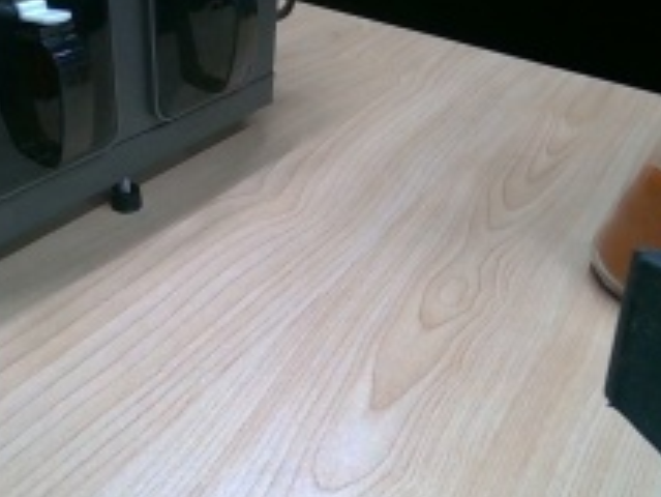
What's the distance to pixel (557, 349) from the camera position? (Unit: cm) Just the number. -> 30.8
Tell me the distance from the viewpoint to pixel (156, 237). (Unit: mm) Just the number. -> 331
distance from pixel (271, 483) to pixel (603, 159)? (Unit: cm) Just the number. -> 35.5
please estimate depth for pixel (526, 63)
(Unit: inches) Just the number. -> 25.1
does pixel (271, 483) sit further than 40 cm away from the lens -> Nope
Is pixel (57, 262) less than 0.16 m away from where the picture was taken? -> Nope
